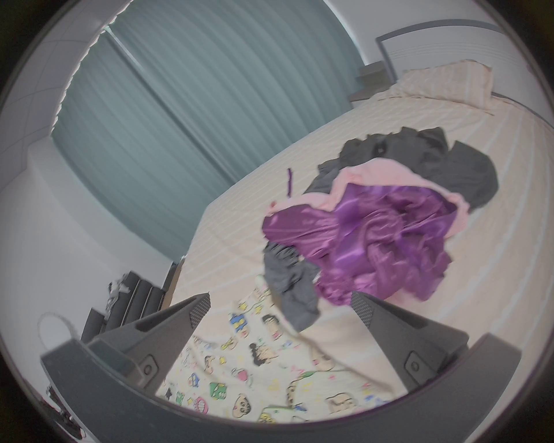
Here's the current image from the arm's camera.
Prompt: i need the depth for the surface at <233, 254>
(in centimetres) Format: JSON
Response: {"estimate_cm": 48.5}

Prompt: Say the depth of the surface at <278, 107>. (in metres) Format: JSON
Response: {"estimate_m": 1.099}

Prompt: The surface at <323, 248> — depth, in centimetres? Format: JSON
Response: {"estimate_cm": 24.0}

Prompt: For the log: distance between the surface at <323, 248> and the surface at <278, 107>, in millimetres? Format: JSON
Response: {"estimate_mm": 1344}

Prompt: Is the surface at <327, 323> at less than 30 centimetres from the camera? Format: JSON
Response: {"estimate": true}

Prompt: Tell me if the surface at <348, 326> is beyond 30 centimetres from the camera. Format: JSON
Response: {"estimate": false}

